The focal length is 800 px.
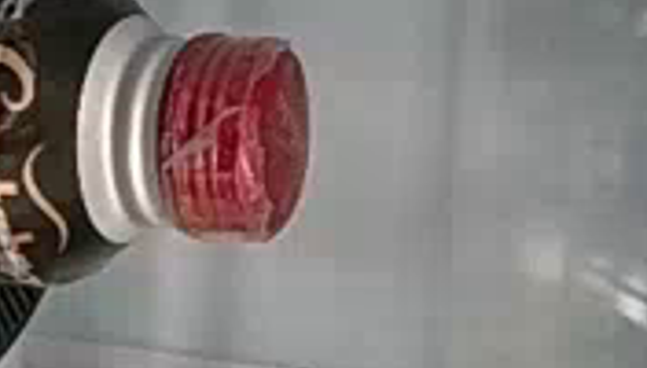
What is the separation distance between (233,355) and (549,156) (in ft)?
0.512

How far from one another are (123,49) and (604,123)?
22.7 cm

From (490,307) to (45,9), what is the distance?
23.5cm

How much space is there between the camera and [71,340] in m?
0.359

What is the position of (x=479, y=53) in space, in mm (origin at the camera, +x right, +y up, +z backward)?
(64, 54, -326)

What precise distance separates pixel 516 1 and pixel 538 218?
8.8 centimetres

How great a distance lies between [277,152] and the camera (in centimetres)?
14.9

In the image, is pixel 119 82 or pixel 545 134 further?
pixel 545 134

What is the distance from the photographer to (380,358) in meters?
0.338

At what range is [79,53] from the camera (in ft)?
0.471

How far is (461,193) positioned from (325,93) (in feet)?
0.230

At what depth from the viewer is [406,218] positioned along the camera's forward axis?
0.335 meters

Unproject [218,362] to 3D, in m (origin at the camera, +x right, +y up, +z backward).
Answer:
(-0.045, -0.076, -0.349)

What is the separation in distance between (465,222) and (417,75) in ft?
0.208

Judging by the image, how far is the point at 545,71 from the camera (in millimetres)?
322

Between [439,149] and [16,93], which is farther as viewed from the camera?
[439,149]

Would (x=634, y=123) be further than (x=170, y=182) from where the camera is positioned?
Yes

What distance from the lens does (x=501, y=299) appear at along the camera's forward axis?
329 mm

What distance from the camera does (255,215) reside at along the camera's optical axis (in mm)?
148

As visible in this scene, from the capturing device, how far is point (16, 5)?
14.1cm

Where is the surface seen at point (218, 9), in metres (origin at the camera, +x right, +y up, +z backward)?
(-0.046, 0.077, -0.345)
